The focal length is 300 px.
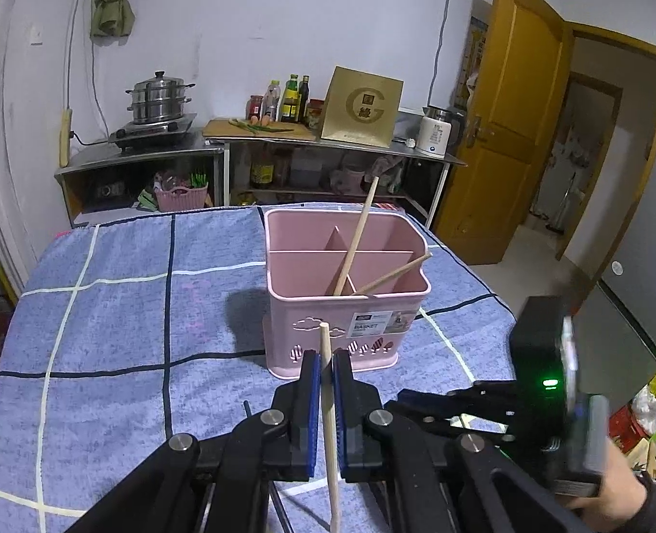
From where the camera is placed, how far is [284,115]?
4.440ft

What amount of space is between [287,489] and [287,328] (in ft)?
0.464

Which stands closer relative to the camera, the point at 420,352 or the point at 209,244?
the point at 420,352

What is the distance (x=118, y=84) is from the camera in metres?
0.999

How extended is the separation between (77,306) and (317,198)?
1.358m

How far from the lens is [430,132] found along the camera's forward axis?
1196 millimetres

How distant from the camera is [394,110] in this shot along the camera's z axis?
1.081 metres

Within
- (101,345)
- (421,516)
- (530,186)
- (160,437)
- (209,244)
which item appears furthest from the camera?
(530,186)

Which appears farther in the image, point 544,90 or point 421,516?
point 544,90

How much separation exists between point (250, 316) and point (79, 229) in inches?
15.85

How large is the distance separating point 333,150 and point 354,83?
1.785 ft

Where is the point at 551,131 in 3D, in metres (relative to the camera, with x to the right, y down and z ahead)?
(1.484, -0.927, 1.405)

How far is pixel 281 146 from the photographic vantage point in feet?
4.551

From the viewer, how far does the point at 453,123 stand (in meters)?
1.178

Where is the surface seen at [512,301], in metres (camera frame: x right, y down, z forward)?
(1.209, 0.215, 1.667)

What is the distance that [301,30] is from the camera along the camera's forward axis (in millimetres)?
1130

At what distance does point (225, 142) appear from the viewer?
39.73 inches

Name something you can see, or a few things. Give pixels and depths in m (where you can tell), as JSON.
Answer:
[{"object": "chopstick", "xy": [329, 427]}, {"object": "pink basket", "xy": [346, 302], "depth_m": 0.239}]
